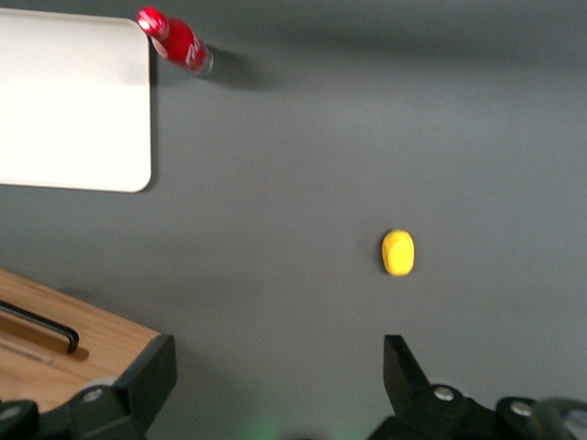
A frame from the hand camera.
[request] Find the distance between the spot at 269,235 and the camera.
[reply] 622 mm
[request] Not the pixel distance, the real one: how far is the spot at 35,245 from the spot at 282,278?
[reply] 436 mm
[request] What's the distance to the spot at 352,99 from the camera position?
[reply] 579 mm
